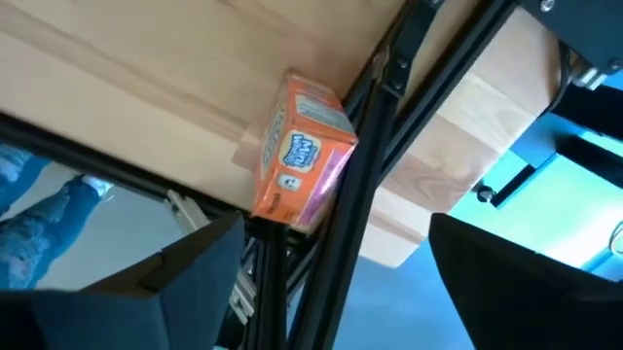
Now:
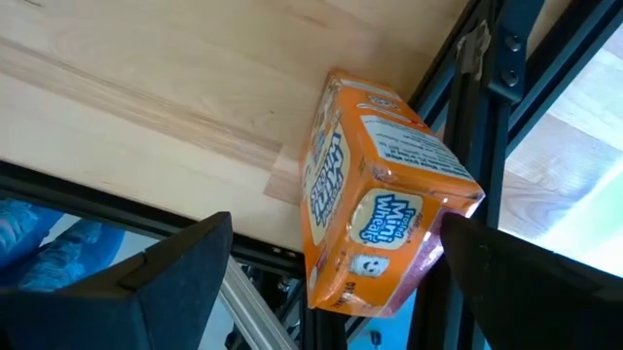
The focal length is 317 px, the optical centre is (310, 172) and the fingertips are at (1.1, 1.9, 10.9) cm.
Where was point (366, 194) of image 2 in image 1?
[287, 133]
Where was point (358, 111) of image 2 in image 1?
[295, 92]
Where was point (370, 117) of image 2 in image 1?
[301, 95]
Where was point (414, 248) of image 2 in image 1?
[317, 174]
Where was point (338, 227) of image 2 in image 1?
[273, 160]
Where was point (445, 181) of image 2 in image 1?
[335, 132]
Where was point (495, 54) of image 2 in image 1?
[389, 67]
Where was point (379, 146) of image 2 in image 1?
[298, 108]
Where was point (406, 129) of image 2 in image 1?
[322, 105]
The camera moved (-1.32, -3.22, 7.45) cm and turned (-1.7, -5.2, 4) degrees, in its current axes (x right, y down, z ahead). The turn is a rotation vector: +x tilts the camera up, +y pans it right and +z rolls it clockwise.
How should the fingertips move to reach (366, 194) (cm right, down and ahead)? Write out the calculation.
Same point in image 1: (287, 133)
Lens distortion: small
Without the rotation = (287, 133) rotated by (1.7, 5.2, -4) degrees = (313, 124)
Shift in y = 124 - 194 = -70 px
Pixels from centre = 124 - 172 = -48 px
Depth = (focal length * move down - pixels from centre * move ahead) / shift = (317 * (-3.22) - (-48) * 7.45) / (-70) = (-1020.74 - (-357.6)) / (-70) = -663.14 / (-70) = 9.5 cm
Right of the camera = (x - centre x) * depth / focal length = (366 - 310) * 9.5 / 317 = 1.7 cm
Down from the camera = (y - centre y) * depth / focal length = (194 - 172) * 9.5 / 317 = 0.7 cm
Offset = (right, down, depth) - fingertips = (1.7, 0.7, 9.5) - (1.1, 1.9, 10.9) = (0.6, -1.2, -1.4) cm
Between the fingers? maybe
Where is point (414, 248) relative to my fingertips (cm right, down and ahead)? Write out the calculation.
Same point in image 1: (317, 174)
Lens distortion: small
Without the rotation = (317, 174) rotated by (1.7, 5.2, -4) degrees = (346, 163)
Shift in y = 163 - 248 = -85 px
Pixels from centre = 163 - 172 = -9 px
Depth = (focal length * move down - pixels from centre * move ahead) / shift = (317 * (-3.22) - (-9) * 7.45) / (-85) = (-1020.74 - (-67.05)) / (-85) = -953.69 / (-85) = 11.2 cm
Right of the camera = (x - centre x) * depth / focal length = (414 - 310) * 11.2 / 317 = 3.7 cm
Down from the camera = (y - centre y) * depth / focal length = (248 - 172) * 11.2 / 317 = 2.7 cm
Offset = (right, down, depth) - fingertips = (3.7, 2.7, 11.2) - (1.1, 1.9, 10.9) = (2.6, 0.8, 0.3) cm
Between the fingers? maybe
